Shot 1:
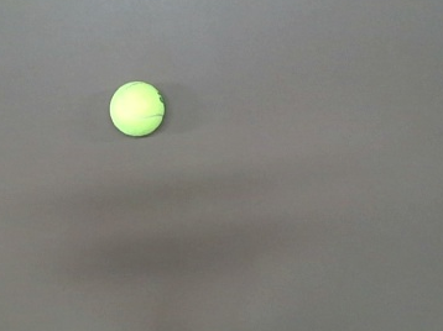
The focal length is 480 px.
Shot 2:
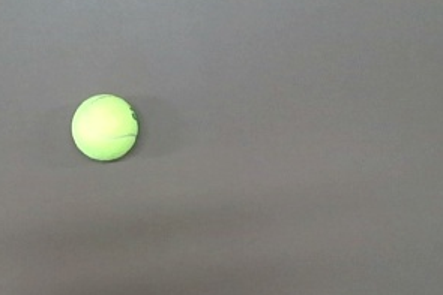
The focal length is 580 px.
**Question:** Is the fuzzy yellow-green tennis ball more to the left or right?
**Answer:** left

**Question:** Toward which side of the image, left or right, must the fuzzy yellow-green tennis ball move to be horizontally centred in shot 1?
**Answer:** right

